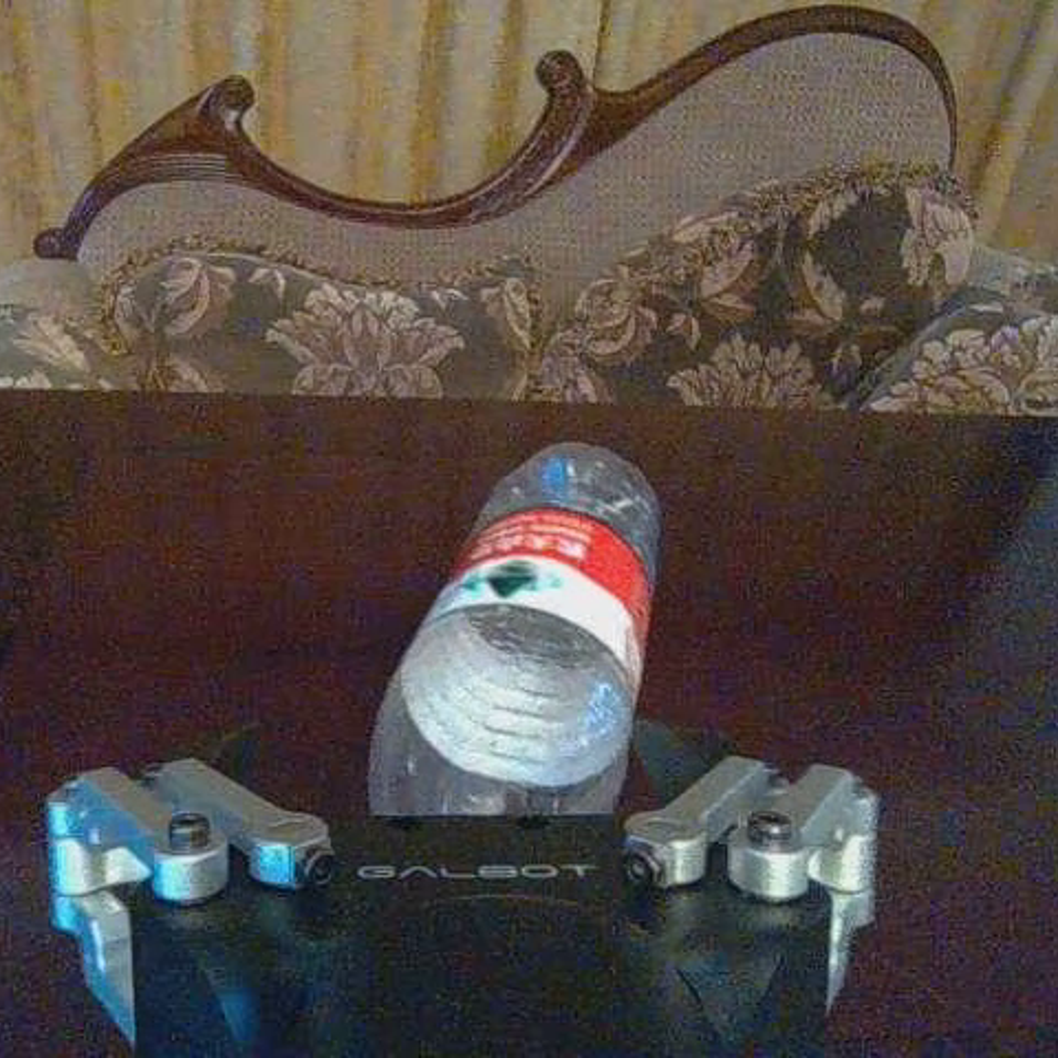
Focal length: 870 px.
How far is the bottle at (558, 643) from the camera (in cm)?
24.7
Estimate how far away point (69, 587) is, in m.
0.328
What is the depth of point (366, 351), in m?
1.399
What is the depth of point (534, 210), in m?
1.593
